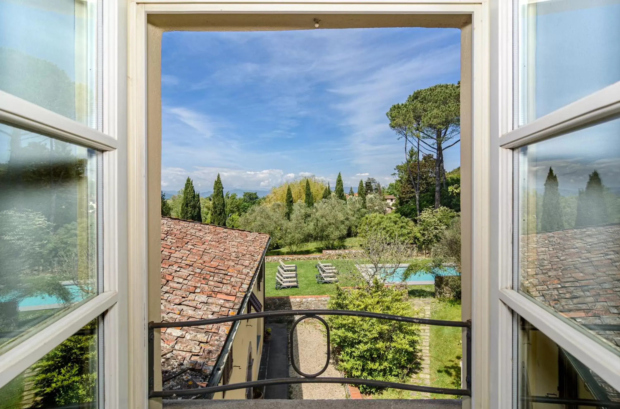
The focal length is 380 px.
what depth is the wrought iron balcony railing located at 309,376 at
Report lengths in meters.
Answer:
About 1.402 meters.
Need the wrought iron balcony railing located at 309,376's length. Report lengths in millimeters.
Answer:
About 1090 millimeters.
